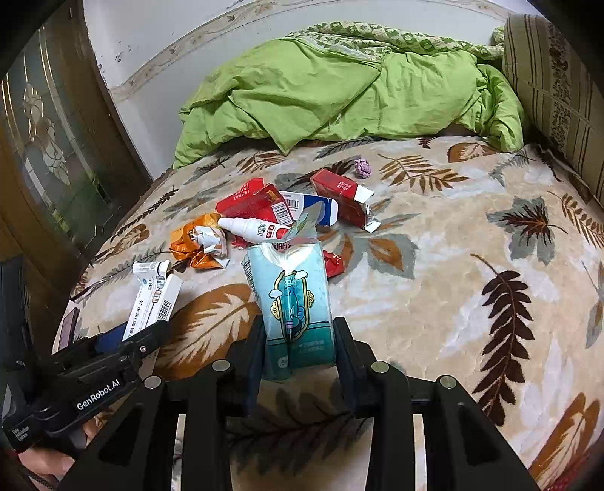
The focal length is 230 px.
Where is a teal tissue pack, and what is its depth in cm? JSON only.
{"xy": [292, 298], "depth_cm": 10.4}
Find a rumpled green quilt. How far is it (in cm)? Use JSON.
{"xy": [339, 94], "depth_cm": 43.4}
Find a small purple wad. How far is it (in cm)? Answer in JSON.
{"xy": [363, 167], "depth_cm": 34.2}
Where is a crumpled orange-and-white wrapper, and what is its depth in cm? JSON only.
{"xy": [200, 241], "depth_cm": 25.4}
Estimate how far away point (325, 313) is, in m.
0.102
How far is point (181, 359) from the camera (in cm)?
19.4
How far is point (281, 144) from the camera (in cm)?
49.0
